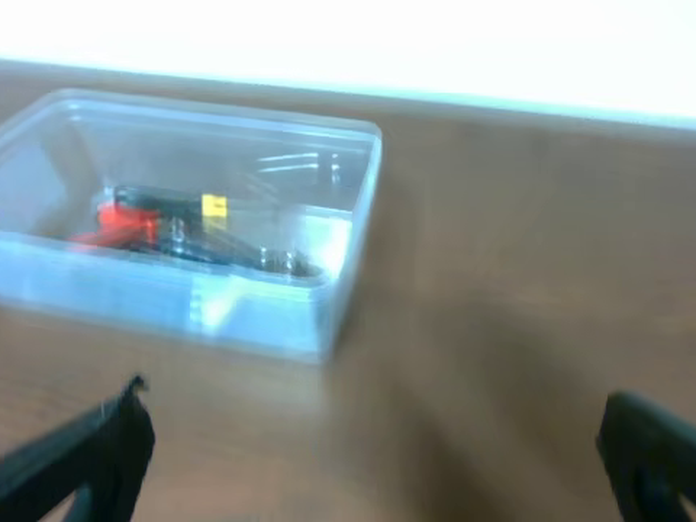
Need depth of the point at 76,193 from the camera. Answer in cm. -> Its depth is about 47.1 centimeters.
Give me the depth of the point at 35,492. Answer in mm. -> It's roughly 69 millimeters from the lens.
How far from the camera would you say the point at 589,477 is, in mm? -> Around 295 millimeters.
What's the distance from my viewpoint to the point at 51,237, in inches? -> The point at 51,237 sits about 17.7 inches away.
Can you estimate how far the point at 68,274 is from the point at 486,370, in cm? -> approx 30.1 centimeters
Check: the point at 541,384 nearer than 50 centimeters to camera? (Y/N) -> Y
